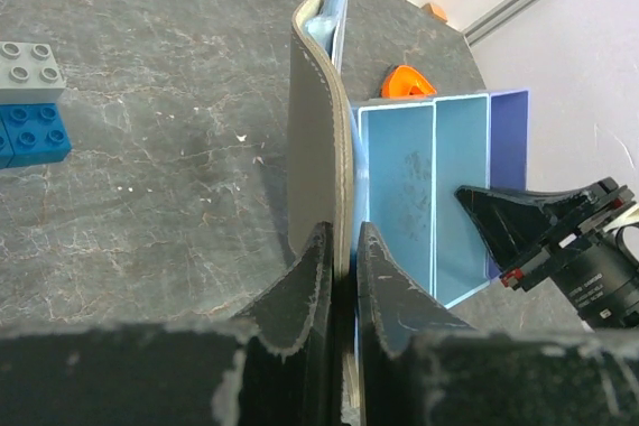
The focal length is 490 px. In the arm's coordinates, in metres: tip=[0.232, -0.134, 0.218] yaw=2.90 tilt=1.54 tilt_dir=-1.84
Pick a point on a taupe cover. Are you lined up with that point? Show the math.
Taupe cover: at (320, 188)
Where the gripper would land if lowered straight down: (99, 372)
Offset right in the image ≈ -0.020 m (measured in the arm's xy plane; from this camera angle, the point appears right of the landing spot)
Offset up in the image ≈ 0.001 m
Image right, in the arm's axes = (cos(yaw), sin(yaw)) = (cos(2.90), sin(2.90)) = (-0.971, 0.239)
Image up, in the arm's axes = (-sin(yaw), cos(yaw)) = (-0.239, -0.971)
Move = offset right × image right + offset up × image up = -0.020 × (-0.971, 0.239) + 0.001 × (-0.239, -0.971) = (0.019, -0.006) m
Target = tip + move = (0.232, -0.134) + (0.019, -0.006) = (0.251, -0.140) m
Distance to move = √(0.019² + (-0.006)²) = 0.01992 m
Lined up (within 0.02 m)? 0.01992 < 0.02, so yes
